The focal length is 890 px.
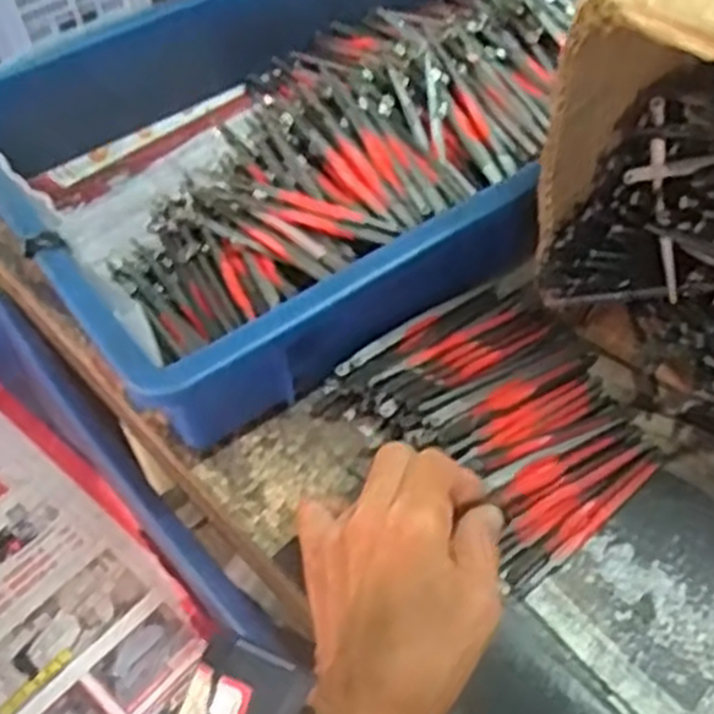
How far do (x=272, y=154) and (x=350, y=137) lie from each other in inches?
1.65

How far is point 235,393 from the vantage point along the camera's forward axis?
0.43 meters

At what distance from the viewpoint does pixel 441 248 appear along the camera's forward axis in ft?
1.44

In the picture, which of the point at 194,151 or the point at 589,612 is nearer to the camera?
the point at 589,612

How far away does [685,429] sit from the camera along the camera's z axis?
0.44 meters

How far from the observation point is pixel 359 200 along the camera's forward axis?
1.472 feet

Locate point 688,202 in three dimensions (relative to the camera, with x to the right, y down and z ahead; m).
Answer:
(0.160, -0.074, 0.421)

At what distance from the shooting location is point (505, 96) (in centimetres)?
48.7

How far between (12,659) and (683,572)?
0.36m

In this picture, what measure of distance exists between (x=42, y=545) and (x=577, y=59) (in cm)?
41.4

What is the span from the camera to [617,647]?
37.5cm

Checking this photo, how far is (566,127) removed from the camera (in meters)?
0.39

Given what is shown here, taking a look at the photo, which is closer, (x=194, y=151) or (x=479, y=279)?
(x=479, y=279)

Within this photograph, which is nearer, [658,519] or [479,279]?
[658,519]

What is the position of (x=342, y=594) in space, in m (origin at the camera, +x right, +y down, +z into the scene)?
(-0.005, 0.088, 0.331)

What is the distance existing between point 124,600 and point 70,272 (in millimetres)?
202

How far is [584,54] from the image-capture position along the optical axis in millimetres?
359

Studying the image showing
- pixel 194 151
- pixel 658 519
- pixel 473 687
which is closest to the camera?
pixel 473 687

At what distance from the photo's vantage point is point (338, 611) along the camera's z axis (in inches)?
12.99

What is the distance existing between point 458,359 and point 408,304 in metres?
0.04

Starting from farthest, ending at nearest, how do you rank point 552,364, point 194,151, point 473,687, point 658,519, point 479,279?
point 194,151, point 479,279, point 552,364, point 658,519, point 473,687

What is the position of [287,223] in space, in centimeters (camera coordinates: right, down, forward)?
(-3.5, -6.7, 44.6)
